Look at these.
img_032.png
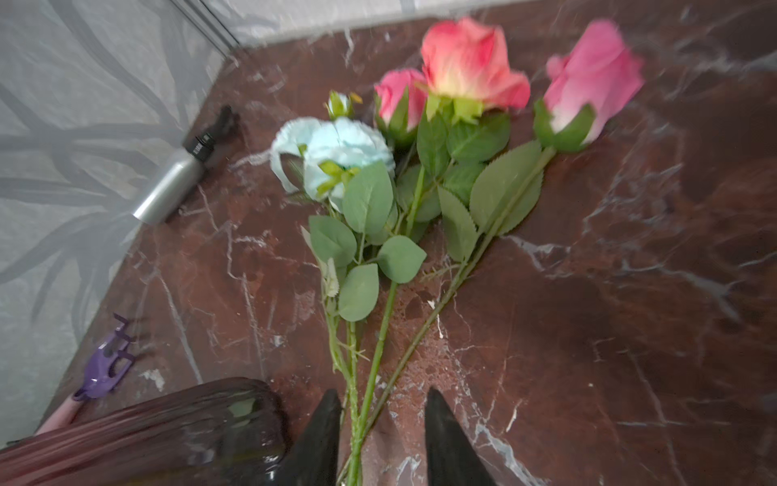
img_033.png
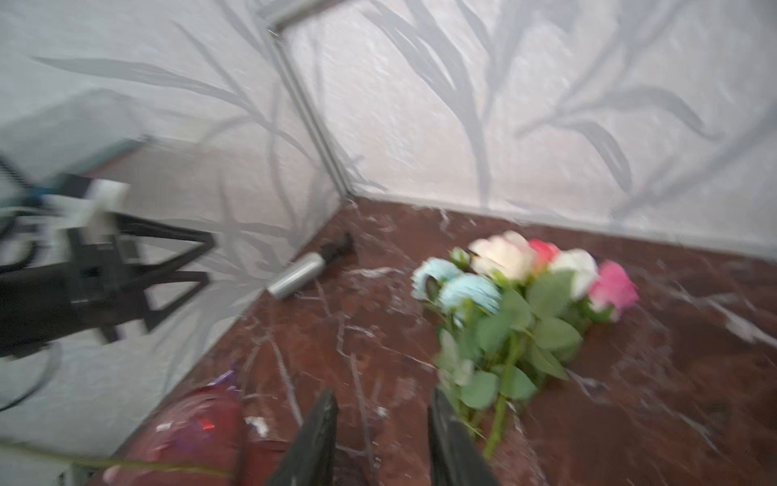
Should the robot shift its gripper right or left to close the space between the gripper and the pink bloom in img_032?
Right.
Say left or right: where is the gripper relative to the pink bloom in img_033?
Left.
